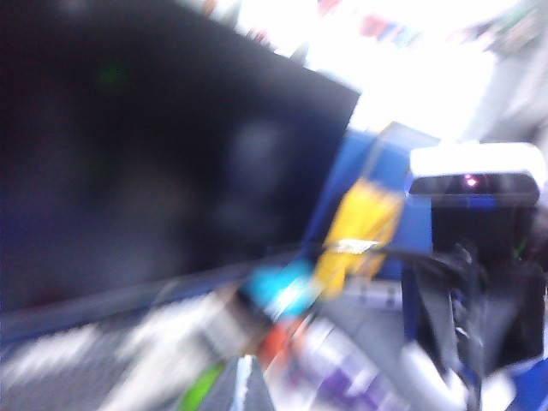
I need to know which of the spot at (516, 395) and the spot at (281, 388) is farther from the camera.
the spot at (516, 395)
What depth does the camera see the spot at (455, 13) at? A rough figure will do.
229cm
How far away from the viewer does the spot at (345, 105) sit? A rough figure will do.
65cm
